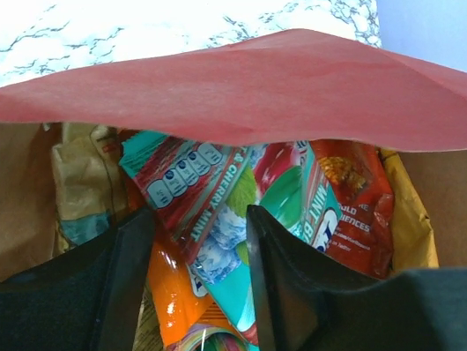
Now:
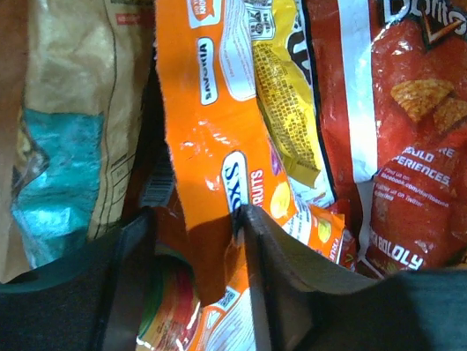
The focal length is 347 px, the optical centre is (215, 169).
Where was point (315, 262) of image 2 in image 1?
on the gripper
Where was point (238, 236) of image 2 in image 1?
moved
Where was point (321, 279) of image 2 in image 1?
on the gripper
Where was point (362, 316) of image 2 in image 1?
on the gripper
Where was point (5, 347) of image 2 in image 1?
on the gripper
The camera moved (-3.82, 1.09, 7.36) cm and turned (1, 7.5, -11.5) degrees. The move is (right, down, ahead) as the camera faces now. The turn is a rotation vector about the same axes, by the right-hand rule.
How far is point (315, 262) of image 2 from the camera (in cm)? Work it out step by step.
Match in image 1: it moves with the camera, so can't triangulate
Estimated depth ≈ 8.4 cm
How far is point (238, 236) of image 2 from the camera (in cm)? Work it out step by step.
Match in image 1: it moved, so can't triangulate
Estimated depth ≈ 13.2 cm
